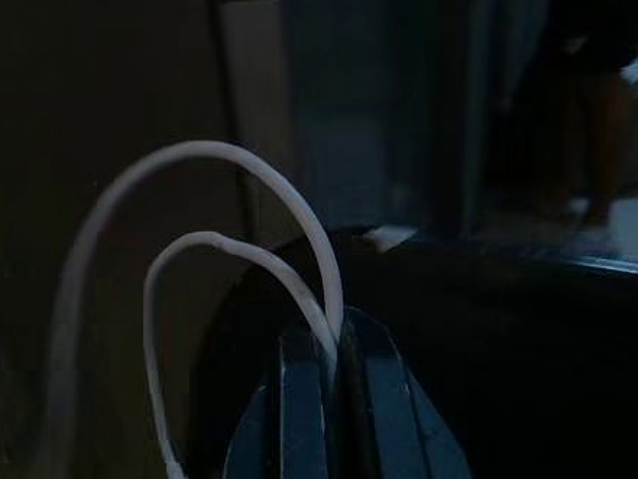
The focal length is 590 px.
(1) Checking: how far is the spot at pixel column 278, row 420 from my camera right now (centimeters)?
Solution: 7.9 centimeters
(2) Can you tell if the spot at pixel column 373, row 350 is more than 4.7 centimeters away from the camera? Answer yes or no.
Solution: yes
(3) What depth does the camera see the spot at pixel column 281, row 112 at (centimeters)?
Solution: 52.5 centimeters
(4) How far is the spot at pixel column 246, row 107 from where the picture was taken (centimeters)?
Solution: 53.5 centimeters
